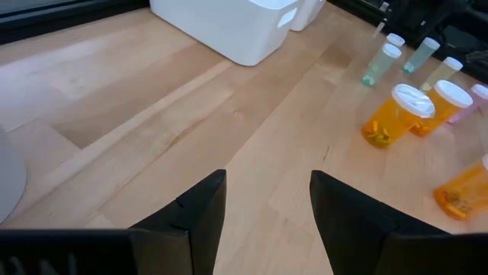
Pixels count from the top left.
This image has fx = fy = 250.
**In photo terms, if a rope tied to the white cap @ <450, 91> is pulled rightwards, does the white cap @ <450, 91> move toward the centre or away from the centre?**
away from the centre

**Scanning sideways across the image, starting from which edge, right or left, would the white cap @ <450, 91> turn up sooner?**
right

